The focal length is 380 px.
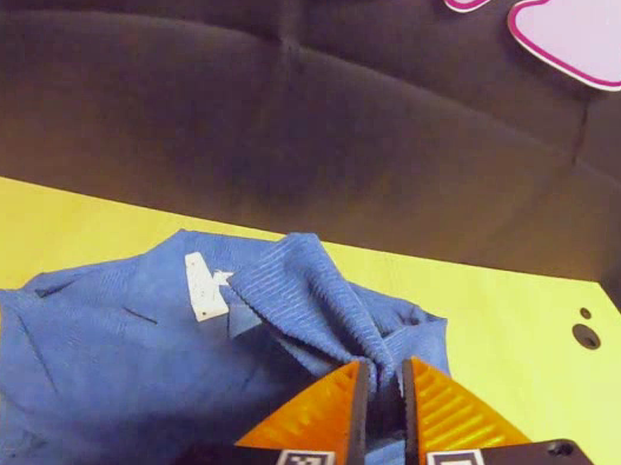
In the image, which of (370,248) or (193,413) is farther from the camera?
(370,248)

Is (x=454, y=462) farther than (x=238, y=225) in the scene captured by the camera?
No

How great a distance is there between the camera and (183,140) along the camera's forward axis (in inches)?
12.23

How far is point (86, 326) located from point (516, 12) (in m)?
0.411

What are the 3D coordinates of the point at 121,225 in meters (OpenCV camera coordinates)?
(-0.206, -0.009, 0.373)

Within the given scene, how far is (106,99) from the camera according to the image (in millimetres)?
276

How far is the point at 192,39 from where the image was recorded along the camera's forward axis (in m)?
0.242

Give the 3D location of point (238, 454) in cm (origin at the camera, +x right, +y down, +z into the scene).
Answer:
(-1.9, 5.5, 6.9)

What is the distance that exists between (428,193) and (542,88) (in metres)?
0.162

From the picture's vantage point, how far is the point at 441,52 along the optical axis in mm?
248

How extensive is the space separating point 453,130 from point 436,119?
20 millimetres

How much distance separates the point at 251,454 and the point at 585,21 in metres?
0.348

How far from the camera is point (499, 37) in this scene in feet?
0.753

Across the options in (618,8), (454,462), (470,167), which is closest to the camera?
(454,462)

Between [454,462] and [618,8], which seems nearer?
[454,462]

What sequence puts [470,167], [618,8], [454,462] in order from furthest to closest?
[470,167] → [618,8] → [454,462]

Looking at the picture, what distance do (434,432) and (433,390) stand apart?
0.025 metres

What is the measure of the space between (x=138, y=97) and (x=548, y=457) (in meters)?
0.349

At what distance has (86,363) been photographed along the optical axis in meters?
0.217

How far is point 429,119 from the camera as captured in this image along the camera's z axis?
294 millimetres

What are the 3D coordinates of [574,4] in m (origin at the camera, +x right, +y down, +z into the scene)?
(0.187, -0.202, 0.181)

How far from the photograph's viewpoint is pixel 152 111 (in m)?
0.288

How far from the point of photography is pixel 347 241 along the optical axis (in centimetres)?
41.2
